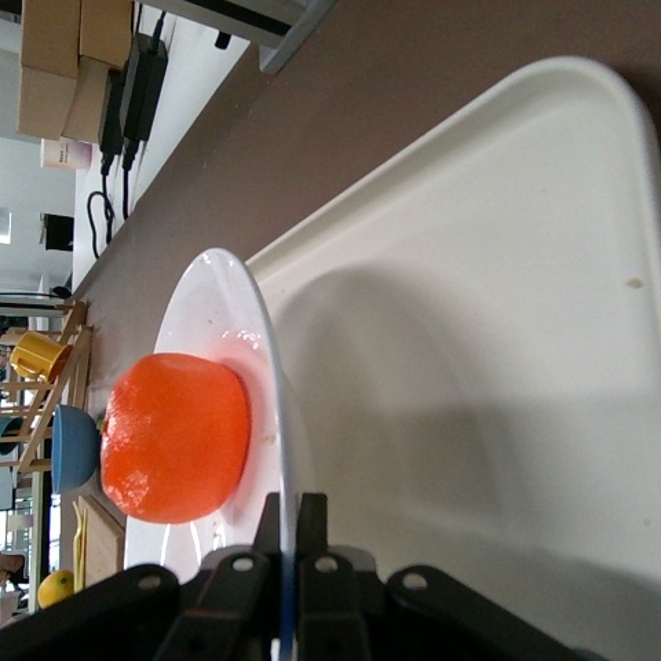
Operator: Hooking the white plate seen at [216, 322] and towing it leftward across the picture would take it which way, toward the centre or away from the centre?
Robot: away from the centre
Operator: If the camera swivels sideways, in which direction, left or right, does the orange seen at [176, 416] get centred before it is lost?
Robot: left
